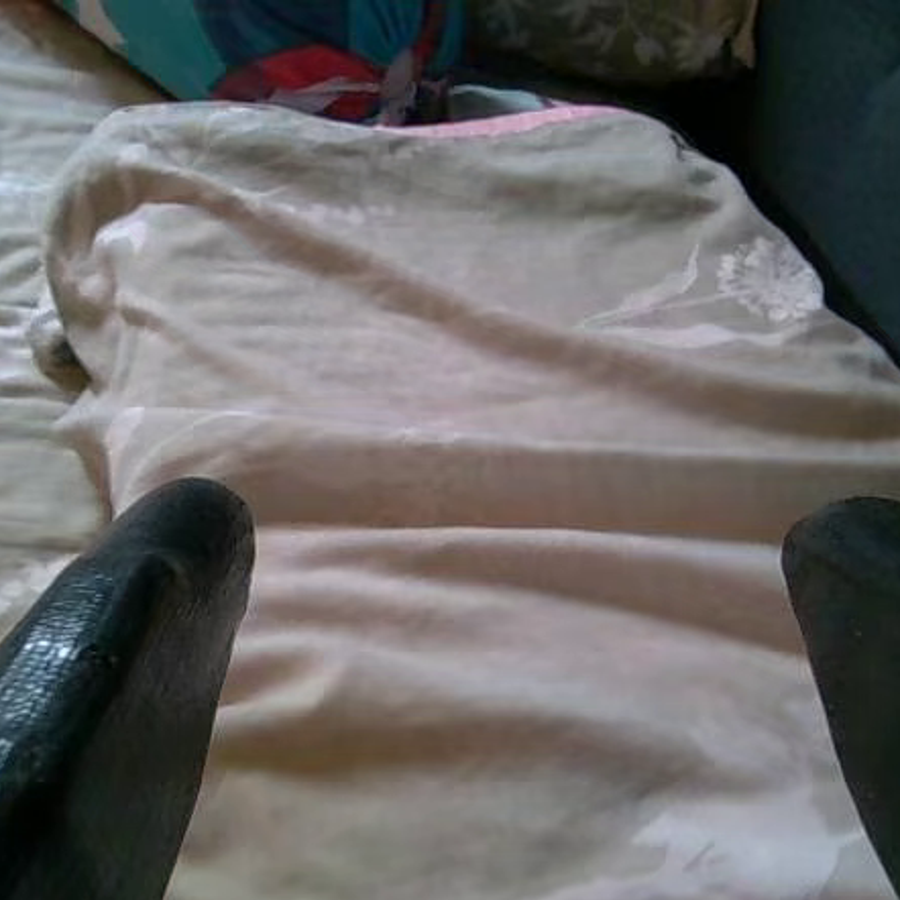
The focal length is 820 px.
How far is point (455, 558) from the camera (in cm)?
26.7
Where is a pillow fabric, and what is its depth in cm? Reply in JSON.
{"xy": [343, 60], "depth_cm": 52.9}
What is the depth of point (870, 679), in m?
0.084
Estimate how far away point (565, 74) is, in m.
0.781
